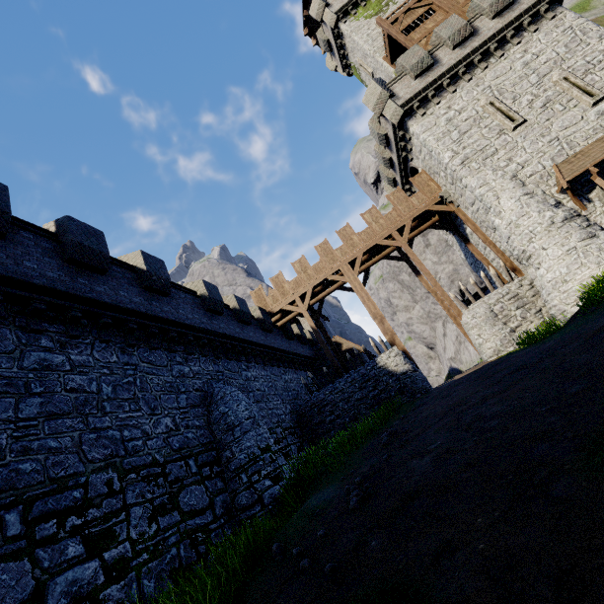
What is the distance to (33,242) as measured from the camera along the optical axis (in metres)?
9.41

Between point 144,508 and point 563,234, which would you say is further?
point 563,234

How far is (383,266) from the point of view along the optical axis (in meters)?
61.5

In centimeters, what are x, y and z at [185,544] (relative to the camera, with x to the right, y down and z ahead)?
(-319, 661, 861)

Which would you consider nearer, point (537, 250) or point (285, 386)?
point (537, 250)

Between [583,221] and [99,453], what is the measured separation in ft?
66.8

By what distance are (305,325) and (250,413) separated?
2122cm

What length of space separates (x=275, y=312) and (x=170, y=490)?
48.6 ft

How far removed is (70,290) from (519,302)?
20.0m

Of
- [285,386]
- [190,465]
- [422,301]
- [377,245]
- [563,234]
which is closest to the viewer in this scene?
[190,465]

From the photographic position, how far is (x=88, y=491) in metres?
7.31

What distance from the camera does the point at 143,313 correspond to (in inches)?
467

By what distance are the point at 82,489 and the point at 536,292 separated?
67.0 feet

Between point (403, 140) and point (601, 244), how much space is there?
504 inches

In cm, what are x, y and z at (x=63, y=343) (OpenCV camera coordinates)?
(-679, 120, 893)

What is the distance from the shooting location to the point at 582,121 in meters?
15.7

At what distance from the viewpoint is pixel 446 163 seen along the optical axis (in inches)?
711

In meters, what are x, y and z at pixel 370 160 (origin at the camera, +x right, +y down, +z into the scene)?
(15.91, -32.85, 73.38)

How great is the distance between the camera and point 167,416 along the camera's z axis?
1066 centimetres

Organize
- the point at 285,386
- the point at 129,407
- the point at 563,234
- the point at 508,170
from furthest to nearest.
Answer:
1. the point at 285,386
2. the point at 508,170
3. the point at 563,234
4. the point at 129,407

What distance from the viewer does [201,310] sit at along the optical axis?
16.0m

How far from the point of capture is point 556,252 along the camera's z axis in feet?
47.3
